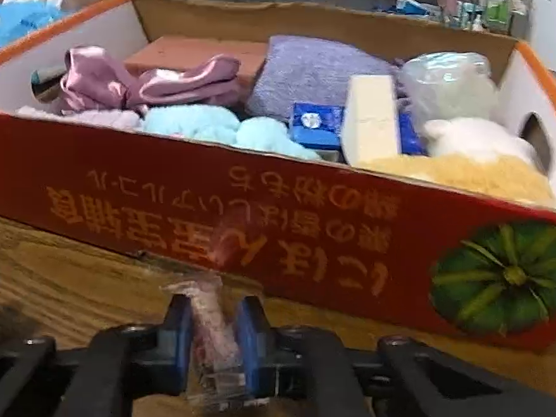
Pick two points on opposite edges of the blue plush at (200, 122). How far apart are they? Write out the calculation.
Actual span ≈ 7.3 cm
Opposite edges: (146, 113), (289, 137)
Span in the image = √((289 - 146)² + (137 - 113)²) = 145 px
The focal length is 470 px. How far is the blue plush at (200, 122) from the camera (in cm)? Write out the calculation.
Depth = focal length · actual span / span in the image = 470 · 7.3 / 145 = 23.7 cm
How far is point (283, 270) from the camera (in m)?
0.182
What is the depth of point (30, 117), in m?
0.185
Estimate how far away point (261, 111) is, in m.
0.302
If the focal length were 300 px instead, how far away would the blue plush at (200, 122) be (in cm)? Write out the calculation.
Depth = focal length · actual span / span in the image = 300 · 7.3 / 145 = 15.1 cm
